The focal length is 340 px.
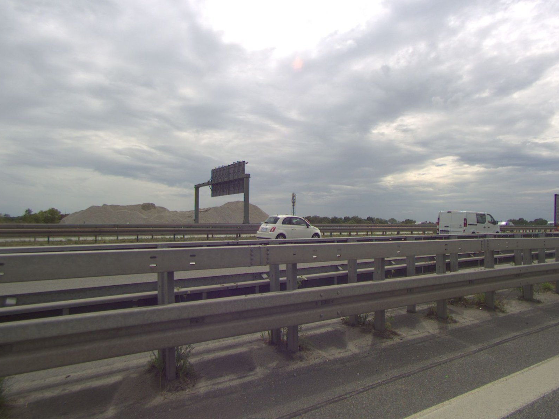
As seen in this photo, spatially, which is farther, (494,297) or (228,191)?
(228,191)

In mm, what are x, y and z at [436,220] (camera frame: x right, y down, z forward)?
(9420, 632, 21291)

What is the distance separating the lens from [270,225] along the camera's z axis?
1633 cm

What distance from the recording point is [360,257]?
404 cm

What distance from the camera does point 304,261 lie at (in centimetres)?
360

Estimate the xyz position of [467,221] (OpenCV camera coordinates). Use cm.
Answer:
(1139, 72, 2156)

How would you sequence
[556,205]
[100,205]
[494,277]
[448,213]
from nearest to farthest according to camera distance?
[494,277] < [448,213] < [556,205] < [100,205]

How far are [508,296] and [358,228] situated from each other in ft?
67.8

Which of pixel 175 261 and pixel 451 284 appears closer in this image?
pixel 175 261

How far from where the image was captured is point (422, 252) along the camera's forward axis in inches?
184

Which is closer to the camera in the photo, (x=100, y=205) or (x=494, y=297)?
(x=494, y=297)

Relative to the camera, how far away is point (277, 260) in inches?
133

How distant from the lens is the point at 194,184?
55.9 meters

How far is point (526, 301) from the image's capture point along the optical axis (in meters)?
6.43

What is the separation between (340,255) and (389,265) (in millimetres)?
1979

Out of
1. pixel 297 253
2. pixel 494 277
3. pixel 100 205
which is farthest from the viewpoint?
pixel 100 205

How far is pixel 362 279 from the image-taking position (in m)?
5.25

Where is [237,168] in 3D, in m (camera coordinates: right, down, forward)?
(-5.74, -5.37, 46.41)

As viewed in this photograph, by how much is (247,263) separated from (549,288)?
7.34 metres

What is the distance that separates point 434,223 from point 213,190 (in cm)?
3631

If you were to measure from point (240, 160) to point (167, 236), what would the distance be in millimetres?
28327

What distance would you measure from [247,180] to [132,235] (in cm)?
2485

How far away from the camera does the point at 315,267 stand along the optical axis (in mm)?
5035
